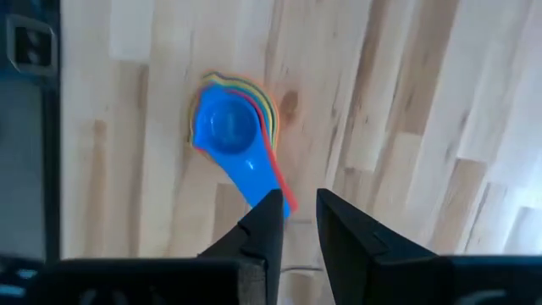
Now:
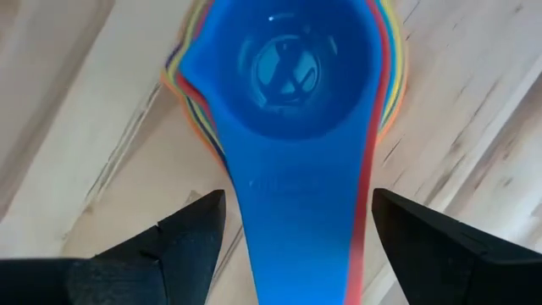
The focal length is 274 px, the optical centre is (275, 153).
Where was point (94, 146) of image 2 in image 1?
[164, 183]
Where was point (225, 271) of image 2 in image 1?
hidden
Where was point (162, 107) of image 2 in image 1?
[187, 152]
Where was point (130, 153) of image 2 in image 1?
[182, 179]
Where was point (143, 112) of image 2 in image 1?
[180, 158]
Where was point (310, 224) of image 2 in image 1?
[259, 179]
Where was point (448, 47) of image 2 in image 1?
[308, 68]
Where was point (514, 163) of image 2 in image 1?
[365, 109]
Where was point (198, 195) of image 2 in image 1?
[221, 186]
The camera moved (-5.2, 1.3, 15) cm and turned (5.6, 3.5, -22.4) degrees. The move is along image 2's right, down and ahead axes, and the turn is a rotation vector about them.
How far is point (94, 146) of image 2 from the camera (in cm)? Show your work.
In image 1: (164, 183)
Lens distortion: small
With the camera's turn undone = (164, 183) rotated by (-5.6, -3.5, 22.4) degrees = (135, 161)
Shift in x = 135 - 94 = 41 px
Pixels from centre = 135 - 275 = -140 px
Depth = (focal length * move right - pixels from centre * move ahead) / shift = (274 * (-5.2) - (-140) * 15) / 41 = (-1424.8 - (-2100)) / 41 = 675.2 / 41 = 16.5 cm
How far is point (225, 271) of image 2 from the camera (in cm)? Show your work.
In image 1: hidden, so can't triangulate
Estimated depth ~ 16.5 cm
